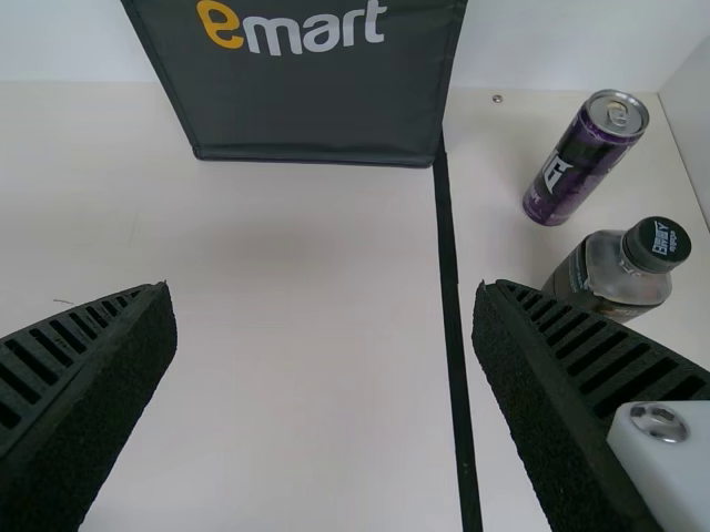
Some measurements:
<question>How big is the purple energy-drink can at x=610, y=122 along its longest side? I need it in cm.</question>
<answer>15.4 cm</answer>
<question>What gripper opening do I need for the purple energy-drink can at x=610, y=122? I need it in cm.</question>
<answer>5.4 cm</answer>
